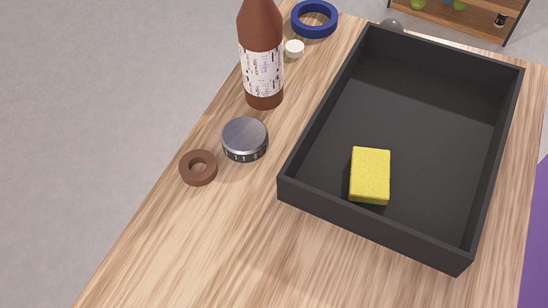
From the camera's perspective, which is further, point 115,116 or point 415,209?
point 115,116

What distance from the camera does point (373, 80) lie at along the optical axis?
871 millimetres

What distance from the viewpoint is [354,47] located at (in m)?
0.822

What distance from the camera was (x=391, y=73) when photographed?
0.881 metres

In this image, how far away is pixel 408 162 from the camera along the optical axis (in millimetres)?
762

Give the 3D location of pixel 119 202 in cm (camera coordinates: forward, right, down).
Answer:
(180.0, -64.0, 20.1)

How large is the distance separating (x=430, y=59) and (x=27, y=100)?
1.978 metres

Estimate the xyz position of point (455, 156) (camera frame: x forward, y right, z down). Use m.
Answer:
(0.766, 0.320, 0.004)

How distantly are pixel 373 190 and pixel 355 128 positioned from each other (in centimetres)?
15.2

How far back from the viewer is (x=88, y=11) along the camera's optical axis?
249.3 centimetres

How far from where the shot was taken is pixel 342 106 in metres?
0.835

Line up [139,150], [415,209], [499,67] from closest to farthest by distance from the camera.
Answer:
[415,209], [499,67], [139,150]

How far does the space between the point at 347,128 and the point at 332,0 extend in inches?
74.38

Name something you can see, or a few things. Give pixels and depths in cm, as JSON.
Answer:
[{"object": "cap", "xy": [294, 49], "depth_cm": 90.7}, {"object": "can", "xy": [244, 139], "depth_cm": 75.8}, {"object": "sponge", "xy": [369, 176], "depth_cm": 71.5}]

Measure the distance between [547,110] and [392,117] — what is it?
1589mm

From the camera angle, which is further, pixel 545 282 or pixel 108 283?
pixel 545 282

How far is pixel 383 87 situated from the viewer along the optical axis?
86.0cm

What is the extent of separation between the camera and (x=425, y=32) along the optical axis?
232.5 cm
